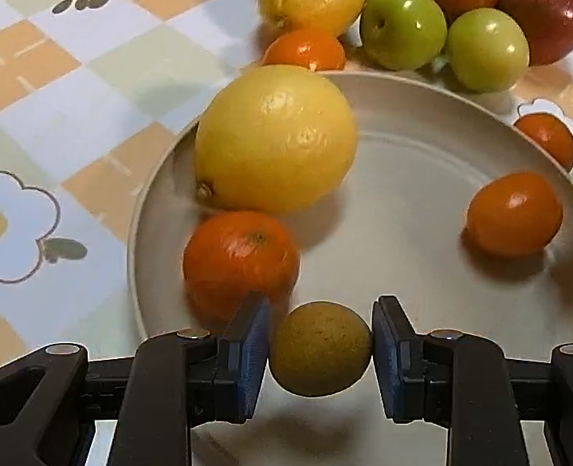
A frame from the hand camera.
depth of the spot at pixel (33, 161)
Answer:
24.1 cm
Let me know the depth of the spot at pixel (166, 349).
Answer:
10.4 cm
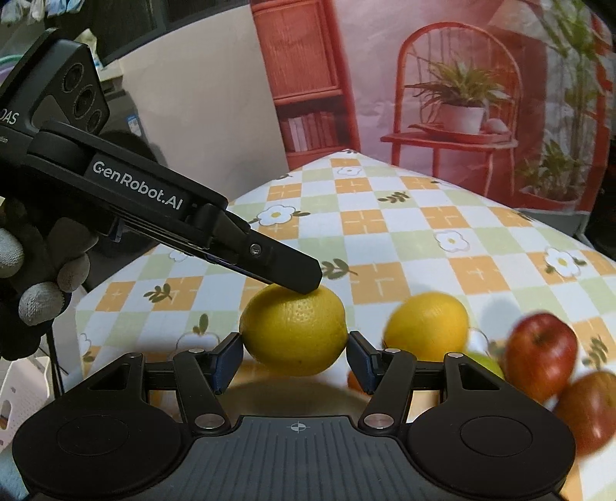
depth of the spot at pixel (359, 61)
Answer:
57.6 cm
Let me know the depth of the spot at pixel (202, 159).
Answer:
111.1 cm
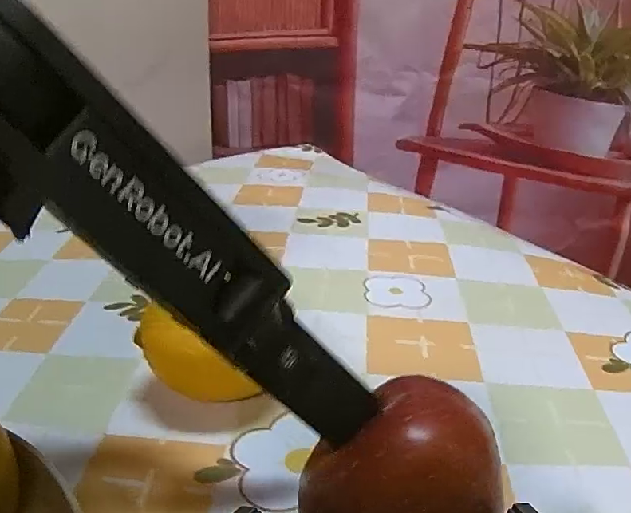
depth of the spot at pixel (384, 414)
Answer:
13.5 cm
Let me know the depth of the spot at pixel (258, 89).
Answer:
82.9 cm
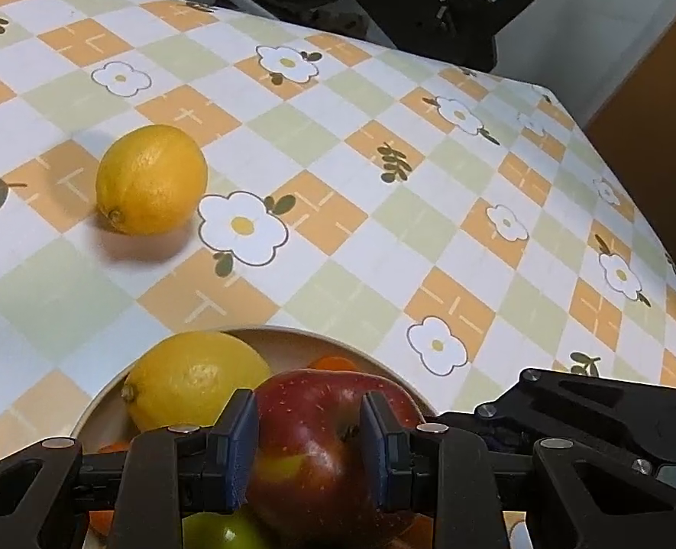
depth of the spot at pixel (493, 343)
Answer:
36.7 cm
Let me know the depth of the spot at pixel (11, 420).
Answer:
20.9 cm
